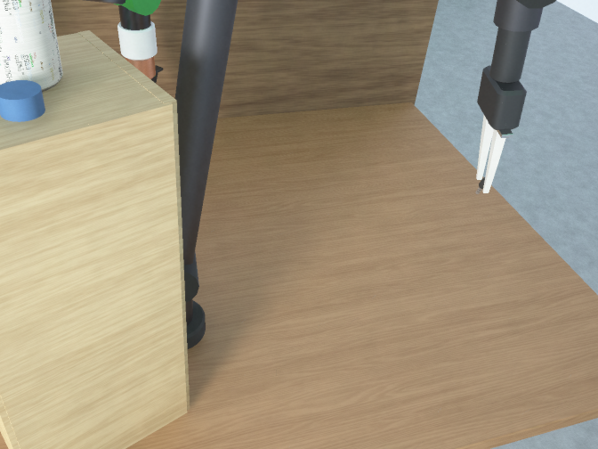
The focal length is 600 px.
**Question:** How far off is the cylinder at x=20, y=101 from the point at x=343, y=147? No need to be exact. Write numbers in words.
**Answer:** one hundred eight centimetres

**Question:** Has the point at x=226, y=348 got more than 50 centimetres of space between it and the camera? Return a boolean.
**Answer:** true

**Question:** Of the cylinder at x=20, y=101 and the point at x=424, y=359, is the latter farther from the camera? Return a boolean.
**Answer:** true

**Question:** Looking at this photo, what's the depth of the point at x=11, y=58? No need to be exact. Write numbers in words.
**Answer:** fifty-four centimetres

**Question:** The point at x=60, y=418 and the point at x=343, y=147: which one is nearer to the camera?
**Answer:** the point at x=60, y=418

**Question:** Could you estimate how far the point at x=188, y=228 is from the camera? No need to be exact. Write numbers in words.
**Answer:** eighty-five centimetres

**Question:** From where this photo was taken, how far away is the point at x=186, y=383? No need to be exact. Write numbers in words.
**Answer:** eighty-six centimetres

